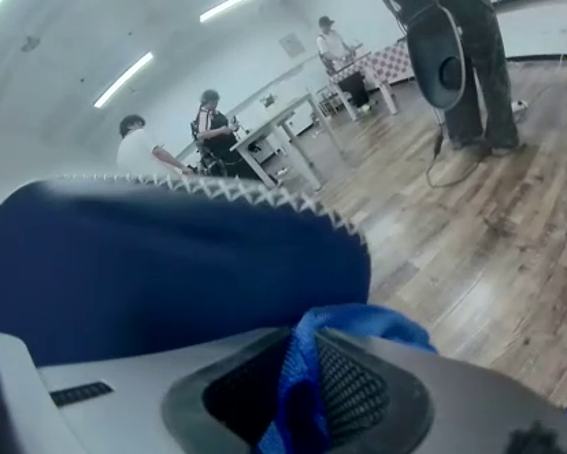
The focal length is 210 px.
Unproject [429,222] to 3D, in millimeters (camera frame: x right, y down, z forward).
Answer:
(674, -18, 815)

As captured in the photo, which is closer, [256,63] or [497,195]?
[497,195]

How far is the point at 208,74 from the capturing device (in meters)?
3.859

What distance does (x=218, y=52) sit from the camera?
3700mm

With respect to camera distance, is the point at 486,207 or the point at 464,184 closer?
the point at 486,207

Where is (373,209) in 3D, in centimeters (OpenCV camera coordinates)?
(53.4, -10.7, 115.0)

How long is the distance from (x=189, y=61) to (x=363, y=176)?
4.714 m

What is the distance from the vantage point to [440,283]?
2.006 feet

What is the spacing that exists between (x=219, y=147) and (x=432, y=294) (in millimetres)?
2312

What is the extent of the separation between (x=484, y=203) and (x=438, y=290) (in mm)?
479

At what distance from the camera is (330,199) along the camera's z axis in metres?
1.567

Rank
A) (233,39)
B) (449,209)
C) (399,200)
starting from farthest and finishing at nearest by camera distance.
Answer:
(233,39) → (399,200) → (449,209)

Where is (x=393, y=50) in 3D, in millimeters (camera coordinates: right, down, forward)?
(1243, -2103, 1757)

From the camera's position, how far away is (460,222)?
0.699m

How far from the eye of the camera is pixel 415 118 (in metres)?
1.661

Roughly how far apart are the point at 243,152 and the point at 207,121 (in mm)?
601

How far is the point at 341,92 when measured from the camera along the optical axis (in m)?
2.680

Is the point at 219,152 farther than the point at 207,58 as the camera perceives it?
No

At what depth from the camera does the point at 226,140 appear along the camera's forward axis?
2.173 metres

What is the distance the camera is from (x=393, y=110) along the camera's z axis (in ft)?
6.818

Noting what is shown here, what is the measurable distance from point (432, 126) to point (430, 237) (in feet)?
4.070

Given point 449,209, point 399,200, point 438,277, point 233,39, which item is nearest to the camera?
point 438,277

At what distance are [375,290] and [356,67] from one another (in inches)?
102.99
